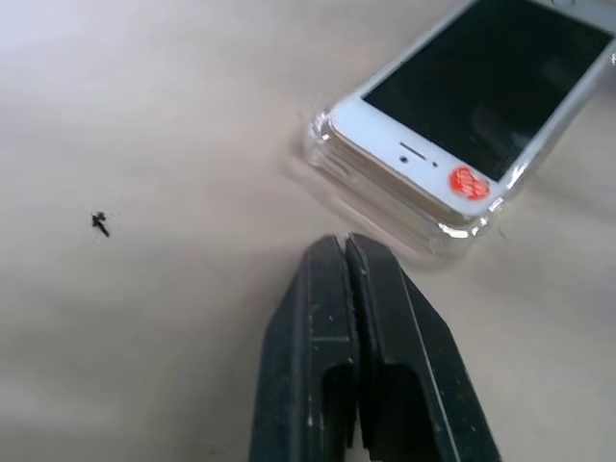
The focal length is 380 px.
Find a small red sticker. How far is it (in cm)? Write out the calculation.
Position in the image: (469, 184)
Endpoints: (452, 172), (484, 197)
Size in pixels = √((484 − 452)² + (197 − 172)²) = 41 px
True size ≈ 1.1 cm
Depth = focal length × true size / size in pixels = 380 × 1.1 / 41 = 10.2 cm
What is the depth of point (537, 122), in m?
0.116
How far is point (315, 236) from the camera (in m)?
0.108
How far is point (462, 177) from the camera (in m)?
0.106
